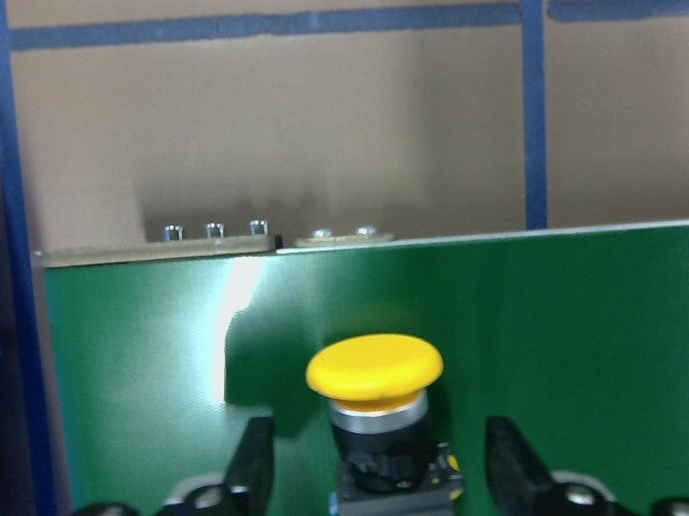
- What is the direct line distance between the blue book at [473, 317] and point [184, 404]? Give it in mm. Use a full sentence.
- This image doesn't seem to have a blue book in it.
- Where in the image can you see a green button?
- This image doesn't seem to have a green button in it.
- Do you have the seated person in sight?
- no
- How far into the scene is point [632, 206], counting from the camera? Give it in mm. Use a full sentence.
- The estimated depth of point [632, 206] from the camera is 233 millimeters.
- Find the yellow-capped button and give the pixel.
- [375, 367]
